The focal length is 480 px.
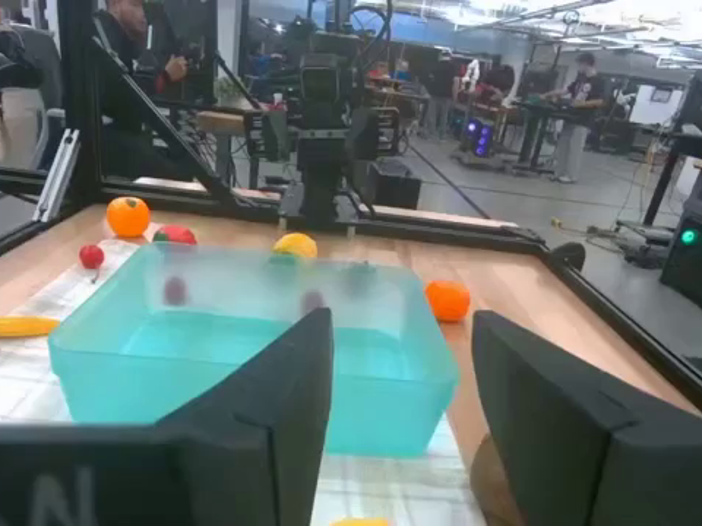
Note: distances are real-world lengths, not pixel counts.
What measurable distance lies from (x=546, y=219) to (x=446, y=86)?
1772 mm

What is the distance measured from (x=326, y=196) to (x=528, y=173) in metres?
4.912

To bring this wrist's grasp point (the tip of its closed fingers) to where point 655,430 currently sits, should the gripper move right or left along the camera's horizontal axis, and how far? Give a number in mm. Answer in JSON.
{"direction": "right", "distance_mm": 26}

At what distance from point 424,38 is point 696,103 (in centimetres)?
241.7

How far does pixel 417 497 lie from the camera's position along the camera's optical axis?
0.946 feet

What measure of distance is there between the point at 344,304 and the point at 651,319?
2890 mm

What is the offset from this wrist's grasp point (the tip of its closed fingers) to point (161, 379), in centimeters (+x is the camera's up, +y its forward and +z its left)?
(-5.1, 17.0, 12.2)

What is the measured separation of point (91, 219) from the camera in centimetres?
66.3

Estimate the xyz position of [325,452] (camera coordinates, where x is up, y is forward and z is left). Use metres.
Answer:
(-0.123, 0.308, 0.017)

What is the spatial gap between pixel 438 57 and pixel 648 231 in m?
2.542

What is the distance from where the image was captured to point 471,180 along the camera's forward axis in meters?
4.836

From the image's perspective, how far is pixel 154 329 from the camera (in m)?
0.423

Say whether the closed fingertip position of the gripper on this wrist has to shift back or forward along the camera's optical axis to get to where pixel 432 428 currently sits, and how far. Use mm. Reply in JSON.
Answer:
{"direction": "forward", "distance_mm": 190}

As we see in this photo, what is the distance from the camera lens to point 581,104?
4830 mm

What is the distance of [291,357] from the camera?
8.1 cm

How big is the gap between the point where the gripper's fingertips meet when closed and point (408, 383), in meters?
0.182

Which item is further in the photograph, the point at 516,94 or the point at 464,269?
the point at 516,94

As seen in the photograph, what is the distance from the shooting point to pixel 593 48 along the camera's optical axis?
184.03 inches

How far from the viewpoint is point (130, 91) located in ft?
2.221

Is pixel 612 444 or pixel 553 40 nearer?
pixel 612 444

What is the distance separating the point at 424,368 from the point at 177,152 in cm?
52.0

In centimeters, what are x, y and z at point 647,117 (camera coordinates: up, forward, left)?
(146.8, 472.4, -298.7)

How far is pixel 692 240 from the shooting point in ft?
10.456

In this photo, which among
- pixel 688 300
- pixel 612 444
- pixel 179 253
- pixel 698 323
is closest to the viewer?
pixel 612 444

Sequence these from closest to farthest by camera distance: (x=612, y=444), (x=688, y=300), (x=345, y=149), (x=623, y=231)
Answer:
(x=612, y=444) → (x=345, y=149) → (x=688, y=300) → (x=623, y=231)

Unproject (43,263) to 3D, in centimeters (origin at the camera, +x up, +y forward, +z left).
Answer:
(-0.1, 51.8, 34.0)
